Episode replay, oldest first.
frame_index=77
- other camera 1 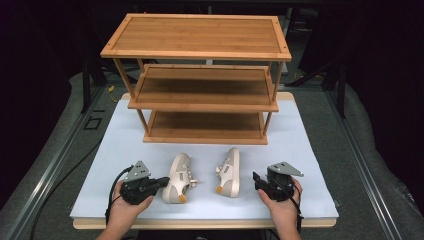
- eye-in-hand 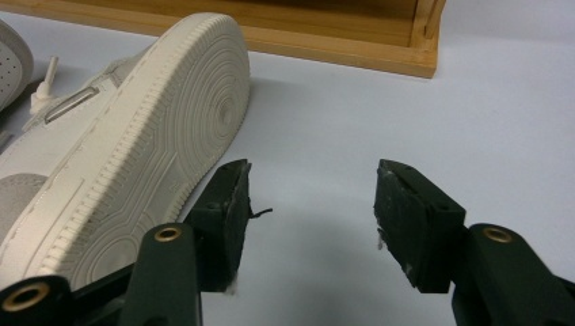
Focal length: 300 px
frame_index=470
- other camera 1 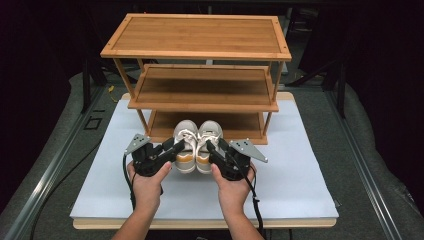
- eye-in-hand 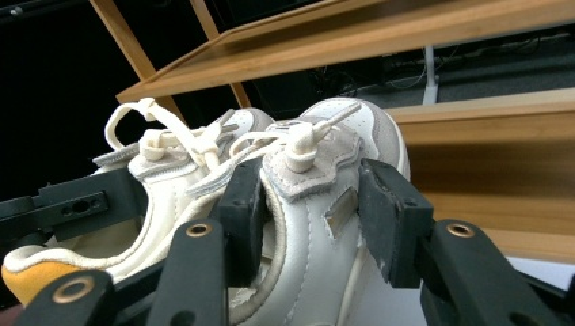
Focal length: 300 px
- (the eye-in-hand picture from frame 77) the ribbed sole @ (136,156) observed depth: 114 millimetres
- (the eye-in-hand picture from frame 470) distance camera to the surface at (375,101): 1828 millimetres
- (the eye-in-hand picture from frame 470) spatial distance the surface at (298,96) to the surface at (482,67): 1128 millimetres
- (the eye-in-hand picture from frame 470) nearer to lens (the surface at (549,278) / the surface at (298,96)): the surface at (549,278)
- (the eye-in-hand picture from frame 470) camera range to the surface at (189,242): 64 millimetres
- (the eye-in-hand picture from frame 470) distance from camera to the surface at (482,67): 1781 millimetres
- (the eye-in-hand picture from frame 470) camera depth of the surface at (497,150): 326 millimetres
